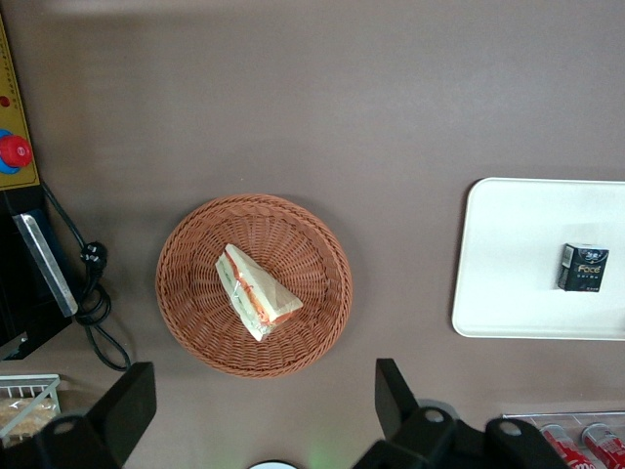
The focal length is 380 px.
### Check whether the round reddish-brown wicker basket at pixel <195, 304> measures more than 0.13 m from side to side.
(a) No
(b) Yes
b

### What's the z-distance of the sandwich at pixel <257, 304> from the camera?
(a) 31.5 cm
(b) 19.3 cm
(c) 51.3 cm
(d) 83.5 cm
c

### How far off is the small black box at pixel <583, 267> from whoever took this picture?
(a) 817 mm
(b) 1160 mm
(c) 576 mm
c

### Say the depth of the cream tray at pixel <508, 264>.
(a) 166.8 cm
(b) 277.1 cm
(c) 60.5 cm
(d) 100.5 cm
c

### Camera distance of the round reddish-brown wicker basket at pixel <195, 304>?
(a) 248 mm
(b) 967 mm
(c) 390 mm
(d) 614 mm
d

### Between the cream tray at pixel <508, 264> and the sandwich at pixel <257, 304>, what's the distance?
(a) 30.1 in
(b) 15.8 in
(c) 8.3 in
b

